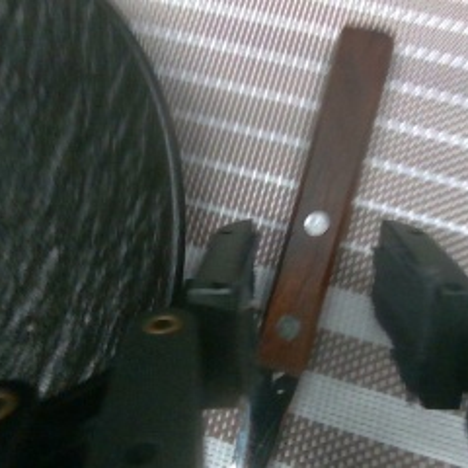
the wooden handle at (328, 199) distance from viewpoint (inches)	4
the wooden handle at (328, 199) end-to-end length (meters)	0.10
